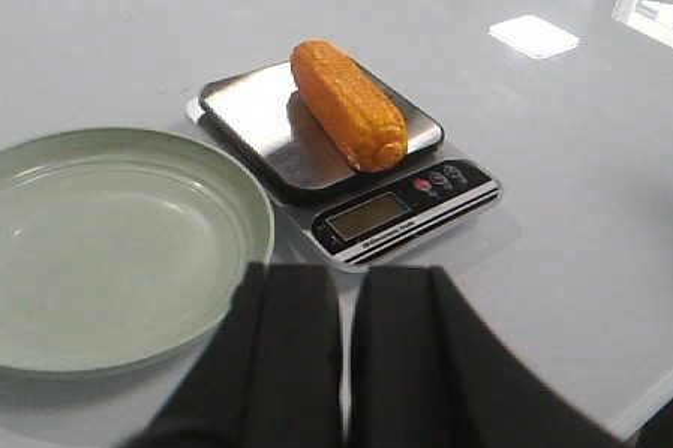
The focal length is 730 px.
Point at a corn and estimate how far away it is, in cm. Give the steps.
Pixel: (352, 110)
Edge pixels: (321, 123), (374, 84)
Size in pixels = sqrt((374 - 321)^2 + (123 - 84)^2) = 66 px
True size ≈ 4.4 cm
Distance = focal length * true size / size in pixels = 730 * 4.4 / 66 = 48.7 cm
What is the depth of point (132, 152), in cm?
49.9
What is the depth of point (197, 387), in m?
0.080
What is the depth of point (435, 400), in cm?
8.2
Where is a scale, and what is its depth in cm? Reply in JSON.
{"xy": [355, 216], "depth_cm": 46.0}
